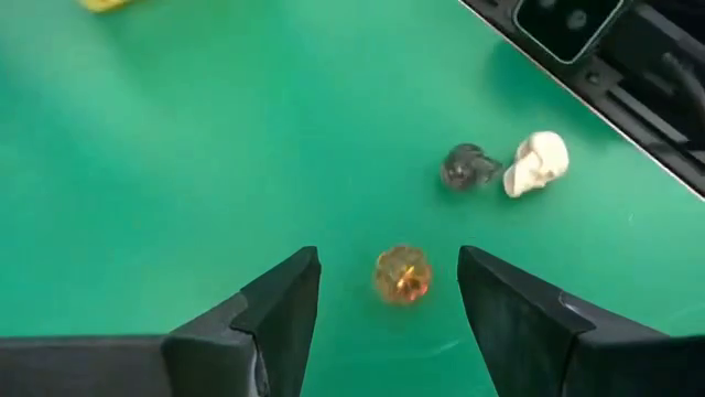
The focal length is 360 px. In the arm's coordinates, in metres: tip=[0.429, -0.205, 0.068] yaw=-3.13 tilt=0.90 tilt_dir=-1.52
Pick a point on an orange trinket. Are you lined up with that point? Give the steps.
Orange trinket: at (401, 275)
Where the gripper would land if lowered vertically: (387, 301)
Offset right in the image: about 0.006 m
Offset up in the image: about 0.009 m
Image right, in the arm's axes = (cos(yaw), sin(yaw)) = (cos(-3.13), sin(-3.13)) = (-1.000, -0.012)
Image up, in the arm's axes = (-sin(yaw), cos(yaw)) = (0.012, -1.000)
Move = offset right * image right + offset up * image up = 0.006 * (-1.000, -0.012) + 0.009 * (0.012, -1.000) = (-0.006, -0.009) m
Goal = tip + move = (0.429, -0.205) + (-0.006, -0.009) = (0.423, -0.214) m
Length of the move = sqrt((-0.006)^2 + (-0.009)^2) = 0.011 m
Lined up (within 0.02 m)? 0.011 < 0.02, so yes
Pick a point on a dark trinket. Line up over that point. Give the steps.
Dark trinket: at (468, 167)
Where the gripper would land if lowered vertically: (387, 301)
Offset right in the image: about 0.040 m
Offset up in the image: about 0.057 m
Image right, in the arm's axes = (cos(yaw), sin(yaw)) = (cos(-3.13), sin(-3.13)) = (-1.000, -0.012)
Image up, in the arm's axes = (-sin(yaw), cos(yaw)) = (0.012, -1.000)
Move = offset right * image right + offset up * image up = 0.040 * (-1.000, -0.012) + 0.057 * (0.012, -1.000) = (-0.039, -0.057) m
Goal = tip + move = (0.429, -0.205) + (-0.039, -0.057) = (0.390, -0.262) m
Length of the move = sqrt((-0.039)^2 + (-0.057)^2) = 0.069 m
Lined up already (within 0.02 m)? 0.069 >= 0.02, so no
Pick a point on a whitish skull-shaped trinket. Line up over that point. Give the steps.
Whitish skull-shaped trinket: at (538, 163)
Where the gripper would land if lowered vertically: (387, 301)
Offset right in the image: about 0.070 m
Offset up in the image: about 0.056 m
Image right, in the arm's axes = (cos(yaw), sin(yaw)) = (cos(-3.13), sin(-3.13)) = (-1.000, -0.012)
Image up, in the arm's axes = (-sin(yaw), cos(yaw)) = (0.012, -1.000)
Move = offset right * image right + offset up * image up = 0.070 * (-1.000, -0.012) + 0.056 * (0.012, -1.000) = (-0.069, -0.057) m
Goal = tip + move = (0.429, -0.205) + (-0.069, -0.057) = (0.360, -0.262) m
Length of the move = sqrt((-0.069)^2 + (-0.057)^2) = 0.089 m
Lined up already (within 0.02 m)? 0.089 >= 0.02, so no
